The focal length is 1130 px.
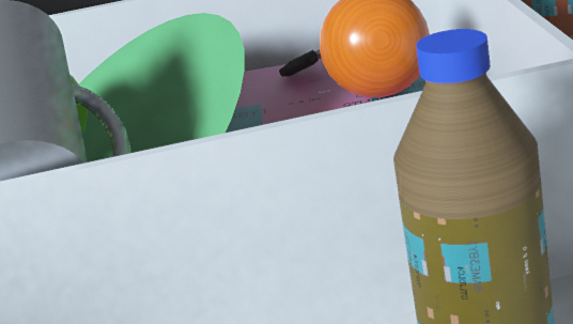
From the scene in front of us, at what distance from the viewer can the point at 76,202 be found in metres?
0.549

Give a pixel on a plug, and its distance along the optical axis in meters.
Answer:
(300,63), 0.767 meters

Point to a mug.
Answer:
(12, 97)

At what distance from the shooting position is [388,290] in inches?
23.37

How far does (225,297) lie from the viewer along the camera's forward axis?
58.1 centimetres

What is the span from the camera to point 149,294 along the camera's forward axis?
574 millimetres

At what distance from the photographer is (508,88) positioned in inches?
22.00

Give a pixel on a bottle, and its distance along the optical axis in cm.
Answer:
(475, 230), 47.4 cm

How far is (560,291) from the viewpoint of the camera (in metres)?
0.594

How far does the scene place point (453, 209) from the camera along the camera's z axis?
18.59 inches

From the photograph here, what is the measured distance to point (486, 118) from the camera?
469 mm
